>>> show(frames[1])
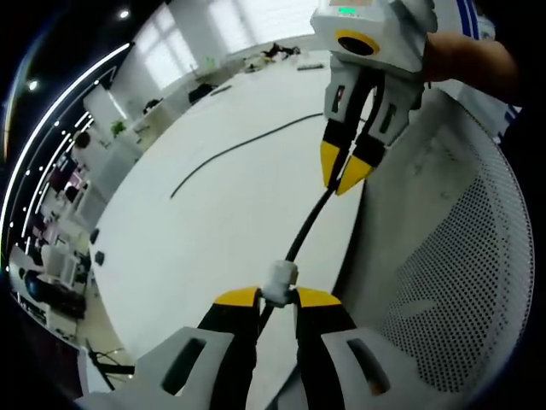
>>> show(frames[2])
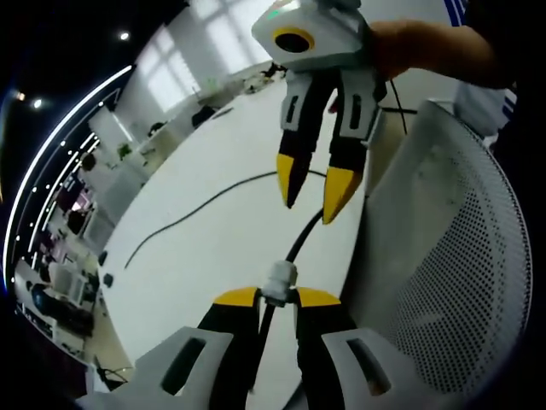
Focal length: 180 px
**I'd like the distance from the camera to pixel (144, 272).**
43.4 centimeters.

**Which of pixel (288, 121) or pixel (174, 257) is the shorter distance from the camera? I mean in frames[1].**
Pixel (174, 257).

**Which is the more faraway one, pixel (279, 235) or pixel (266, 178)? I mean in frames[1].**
Pixel (266, 178).

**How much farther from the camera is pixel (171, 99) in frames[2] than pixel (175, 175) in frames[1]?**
226.1 centimeters.

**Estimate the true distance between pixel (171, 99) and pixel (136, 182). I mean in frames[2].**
289.5 centimeters.

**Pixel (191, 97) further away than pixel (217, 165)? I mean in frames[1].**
Yep.

